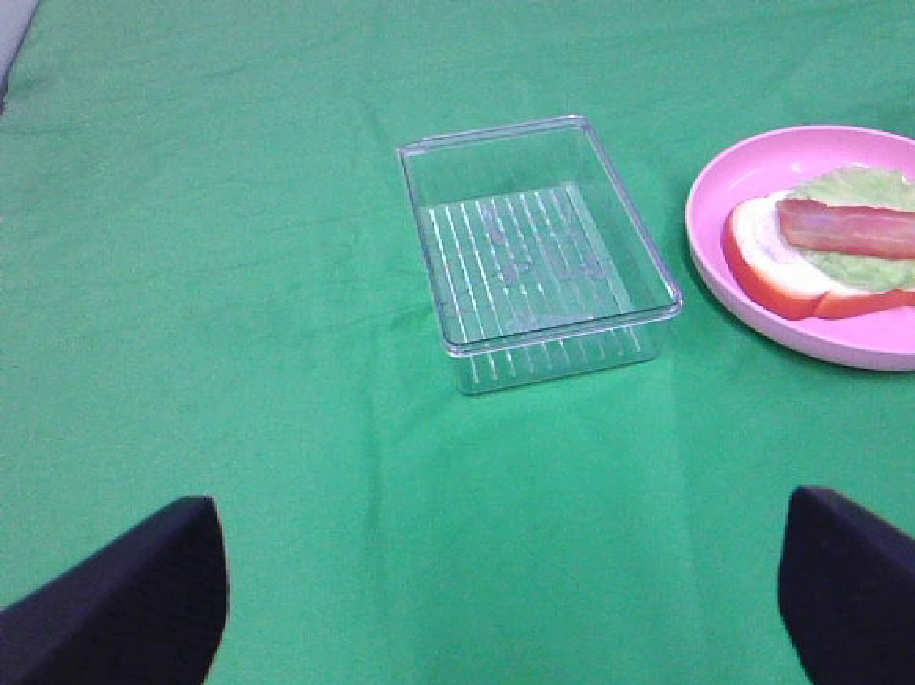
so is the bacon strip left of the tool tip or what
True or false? false
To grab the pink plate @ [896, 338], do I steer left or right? right
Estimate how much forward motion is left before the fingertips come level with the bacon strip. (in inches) 14.6
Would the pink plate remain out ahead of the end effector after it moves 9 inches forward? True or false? true
